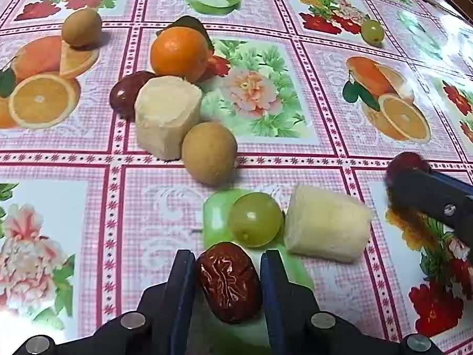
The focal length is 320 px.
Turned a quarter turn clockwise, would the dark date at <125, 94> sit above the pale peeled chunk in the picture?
Yes

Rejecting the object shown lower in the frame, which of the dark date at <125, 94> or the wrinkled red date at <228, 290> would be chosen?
The dark date

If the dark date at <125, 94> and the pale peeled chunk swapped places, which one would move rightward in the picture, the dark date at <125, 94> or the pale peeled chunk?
The dark date

